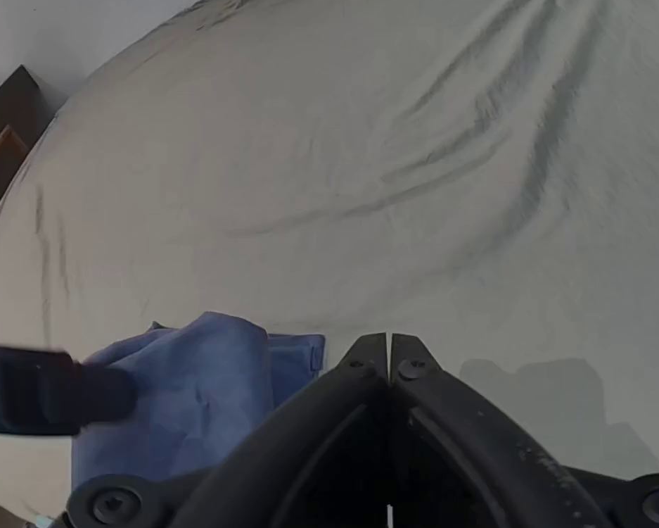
What depth does the camera see point (x=504, y=46) at?
Options: 15cm | 24cm | 37cm | 10cm
37cm

the depth at point (x=617, y=224)?
Options: 8cm | 13cm | 23cm | 39cm
23cm

What's the camera's distance to point (x=145, y=153)?
Options: 34cm | 61cm | 19cm
61cm

From where this photo was taken, how far away is point (x=498, y=275)?
Options: 47cm | 14cm | 8cm | 25cm
25cm

